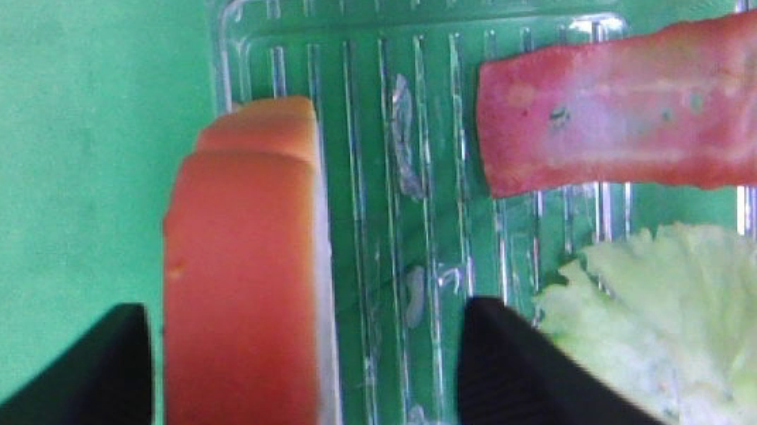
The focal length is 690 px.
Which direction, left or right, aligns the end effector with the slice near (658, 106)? Right
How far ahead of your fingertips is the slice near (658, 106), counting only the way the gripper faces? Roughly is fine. About 9 cm
